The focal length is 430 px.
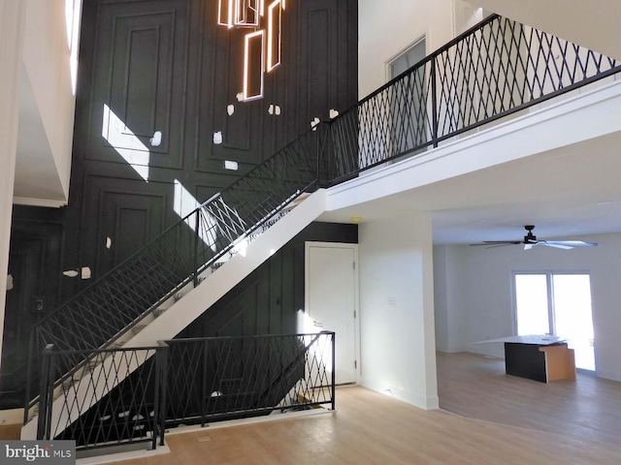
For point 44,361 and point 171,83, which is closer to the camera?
point 44,361

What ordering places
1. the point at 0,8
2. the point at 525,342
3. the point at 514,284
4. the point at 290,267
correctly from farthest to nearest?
1. the point at 514,284
2. the point at 525,342
3. the point at 290,267
4. the point at 0,8

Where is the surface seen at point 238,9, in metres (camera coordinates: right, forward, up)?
(-0.98, 5.85, 3.04)

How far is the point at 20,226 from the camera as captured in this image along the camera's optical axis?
5312mm

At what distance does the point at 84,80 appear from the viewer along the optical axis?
581 centimetres

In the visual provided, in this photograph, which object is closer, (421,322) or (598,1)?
(598,1)

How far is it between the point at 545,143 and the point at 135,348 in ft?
13.3

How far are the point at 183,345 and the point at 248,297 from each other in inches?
45.0

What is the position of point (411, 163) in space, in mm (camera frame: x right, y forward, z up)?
(1015, 4309, 695)

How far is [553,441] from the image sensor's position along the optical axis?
15.1 ft

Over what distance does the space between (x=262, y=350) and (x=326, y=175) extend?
297 cm

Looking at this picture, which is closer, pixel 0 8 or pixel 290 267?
pixel 0 8

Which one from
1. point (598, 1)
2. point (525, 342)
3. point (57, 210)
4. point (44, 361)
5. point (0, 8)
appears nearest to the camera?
point (0, 8)

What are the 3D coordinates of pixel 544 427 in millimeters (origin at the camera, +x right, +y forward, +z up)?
(2833, 5203, -2364)

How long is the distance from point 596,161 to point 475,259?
7710mm

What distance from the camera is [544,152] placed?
307cm

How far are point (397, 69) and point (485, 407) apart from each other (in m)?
5.37

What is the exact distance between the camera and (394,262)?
637 cm

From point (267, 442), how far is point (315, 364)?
2345 mm

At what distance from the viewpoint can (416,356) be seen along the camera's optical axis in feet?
19.1

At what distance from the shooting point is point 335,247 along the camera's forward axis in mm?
7082

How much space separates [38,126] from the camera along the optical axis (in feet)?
9.21

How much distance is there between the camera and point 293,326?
6.71 metres
